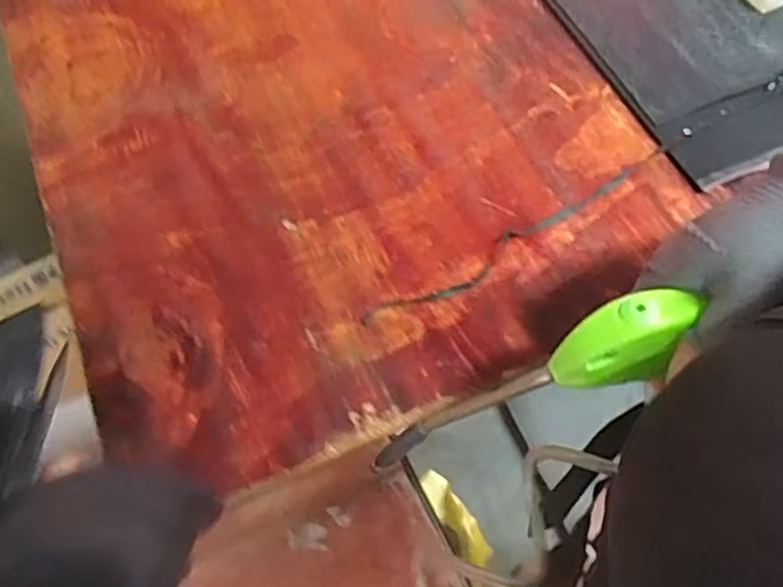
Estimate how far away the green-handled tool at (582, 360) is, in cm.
31.7
